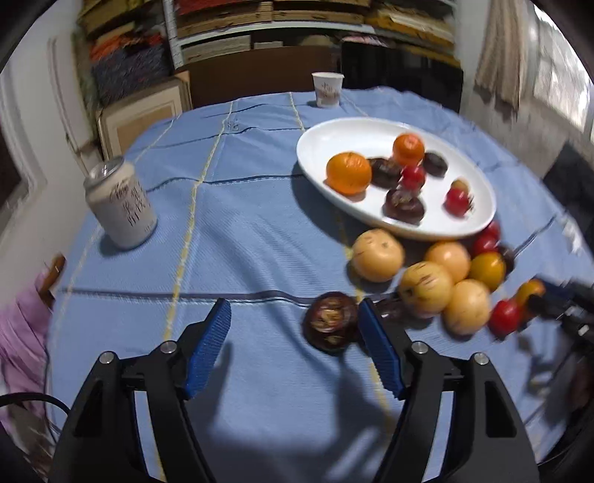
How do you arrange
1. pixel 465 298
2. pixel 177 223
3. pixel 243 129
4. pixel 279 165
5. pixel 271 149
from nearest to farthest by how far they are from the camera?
1. pixel 465 298
2. pixel 177 223
3. pixel 279 165
4. pixel 271 149
5. pixel 243 129

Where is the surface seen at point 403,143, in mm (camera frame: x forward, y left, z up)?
(248, -141, 130)

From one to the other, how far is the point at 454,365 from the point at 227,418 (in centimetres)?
13.2

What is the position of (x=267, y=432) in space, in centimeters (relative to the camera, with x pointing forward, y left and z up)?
(10.5, 1.6, -11.5)

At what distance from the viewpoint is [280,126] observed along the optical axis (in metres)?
0.386

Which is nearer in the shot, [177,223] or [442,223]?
[442,223]

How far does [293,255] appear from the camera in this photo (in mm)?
192

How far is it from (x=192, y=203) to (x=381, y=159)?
0.730 feet

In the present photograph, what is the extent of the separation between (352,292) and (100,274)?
10.19 inches

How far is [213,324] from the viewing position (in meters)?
0.092

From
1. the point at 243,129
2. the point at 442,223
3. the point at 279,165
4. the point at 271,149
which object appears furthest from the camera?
the point at 243,129

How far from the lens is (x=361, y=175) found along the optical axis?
0.206 meters

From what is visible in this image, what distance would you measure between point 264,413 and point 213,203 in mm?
207

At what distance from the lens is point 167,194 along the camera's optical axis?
259 millimetres

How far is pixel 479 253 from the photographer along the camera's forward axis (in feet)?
0.541

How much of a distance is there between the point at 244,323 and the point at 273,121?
389 mm

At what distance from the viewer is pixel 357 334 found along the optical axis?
0.149 m

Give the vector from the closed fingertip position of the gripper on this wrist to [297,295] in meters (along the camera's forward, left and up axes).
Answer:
(0.036, -0.003, -0.002)

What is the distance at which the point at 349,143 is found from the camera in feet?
0.987

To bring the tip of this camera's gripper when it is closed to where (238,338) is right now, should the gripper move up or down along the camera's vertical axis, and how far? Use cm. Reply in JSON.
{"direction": "down", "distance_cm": 3.2}

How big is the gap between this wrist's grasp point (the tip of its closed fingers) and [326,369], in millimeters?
51

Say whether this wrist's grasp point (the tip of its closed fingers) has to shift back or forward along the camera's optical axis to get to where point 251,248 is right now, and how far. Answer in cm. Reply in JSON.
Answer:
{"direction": "forward", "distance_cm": 6.4}

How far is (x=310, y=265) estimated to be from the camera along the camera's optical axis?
0.612ft

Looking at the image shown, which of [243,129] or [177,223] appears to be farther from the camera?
[243,129]

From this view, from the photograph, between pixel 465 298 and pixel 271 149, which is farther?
pixel 271 149

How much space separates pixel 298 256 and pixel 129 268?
0.174 metres

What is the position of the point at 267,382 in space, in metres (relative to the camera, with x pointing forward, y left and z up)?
(0.128, 0.017, -0.089)
